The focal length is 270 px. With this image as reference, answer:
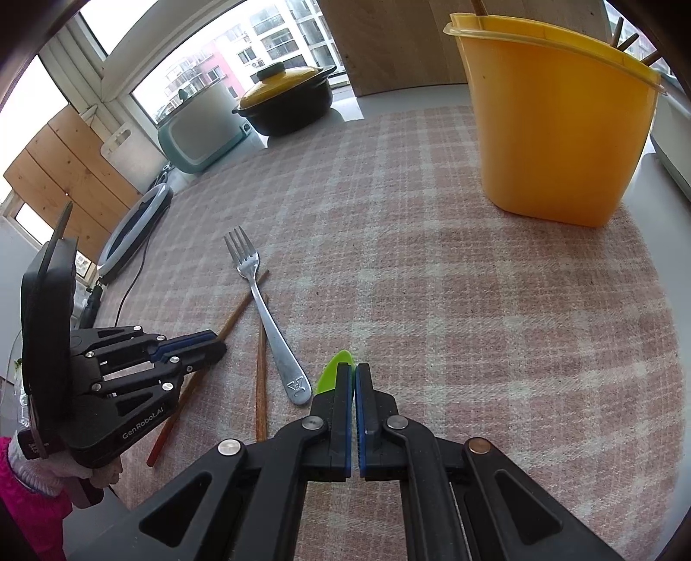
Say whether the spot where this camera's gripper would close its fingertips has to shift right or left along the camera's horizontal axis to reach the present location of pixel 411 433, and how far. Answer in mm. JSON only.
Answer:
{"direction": "right", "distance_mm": 19}

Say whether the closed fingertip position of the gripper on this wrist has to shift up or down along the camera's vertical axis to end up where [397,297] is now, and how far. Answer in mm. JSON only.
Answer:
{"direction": "up", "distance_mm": 38}

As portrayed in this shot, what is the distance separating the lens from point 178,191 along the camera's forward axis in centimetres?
44.4

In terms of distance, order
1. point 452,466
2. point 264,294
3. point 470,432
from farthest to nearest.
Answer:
point 264,294 > point 470,432 > point 452,466

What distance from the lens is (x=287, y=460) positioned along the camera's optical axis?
60mm

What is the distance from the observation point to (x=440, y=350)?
0.144m

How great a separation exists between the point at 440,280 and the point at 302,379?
10.9cm

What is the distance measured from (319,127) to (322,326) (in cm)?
32.9

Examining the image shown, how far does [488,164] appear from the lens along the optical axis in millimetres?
151

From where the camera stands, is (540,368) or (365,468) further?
(540,368)

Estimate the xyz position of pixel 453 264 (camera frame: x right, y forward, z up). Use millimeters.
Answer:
(70, 166, 24)

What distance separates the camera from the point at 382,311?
16.8 cm

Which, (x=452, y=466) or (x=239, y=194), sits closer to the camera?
(x=452, y=466)

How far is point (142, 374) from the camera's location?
12.7 cm

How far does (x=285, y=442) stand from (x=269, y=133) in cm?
46.3

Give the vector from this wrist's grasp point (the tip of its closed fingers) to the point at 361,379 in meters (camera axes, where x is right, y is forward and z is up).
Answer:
(0.004, -0.021, 0.003)

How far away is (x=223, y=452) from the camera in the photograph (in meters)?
0.061

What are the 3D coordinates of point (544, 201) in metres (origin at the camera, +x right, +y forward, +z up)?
(0.138, 0.139, 0.069)

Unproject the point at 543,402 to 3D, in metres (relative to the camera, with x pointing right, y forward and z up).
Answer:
(0.106, 0.107, -0.056)

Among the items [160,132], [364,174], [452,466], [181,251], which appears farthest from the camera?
[160,132]

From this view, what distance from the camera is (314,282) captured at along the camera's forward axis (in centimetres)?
19.8

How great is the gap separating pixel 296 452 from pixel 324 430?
1.4cm

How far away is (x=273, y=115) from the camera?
0.332 m

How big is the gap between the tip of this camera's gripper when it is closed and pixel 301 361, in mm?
51

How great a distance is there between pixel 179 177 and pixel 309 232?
0.537 meters

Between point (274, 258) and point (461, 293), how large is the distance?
156 mm

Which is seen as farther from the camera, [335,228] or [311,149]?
[311,149]
